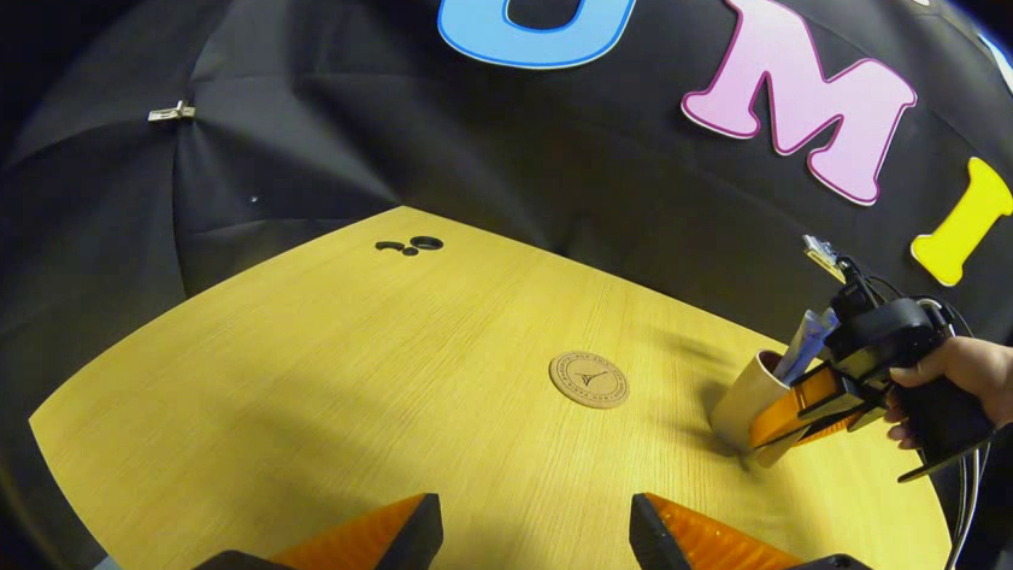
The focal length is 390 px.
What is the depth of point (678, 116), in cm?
44.3
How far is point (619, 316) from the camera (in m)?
0.555
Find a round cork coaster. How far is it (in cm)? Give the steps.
Pixel: (588, 378)
Opposite edges: (549, 366), (628, 392)
Span in the image = sqrt((628 - 549)**2 + (392 - 366)**2) = 83 px
True span ~ 9.3 cm
Depth = focal length * true span / span in the image = 390 * 9.3 / 83 = 43.7 cm
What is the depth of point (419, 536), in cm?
11.2
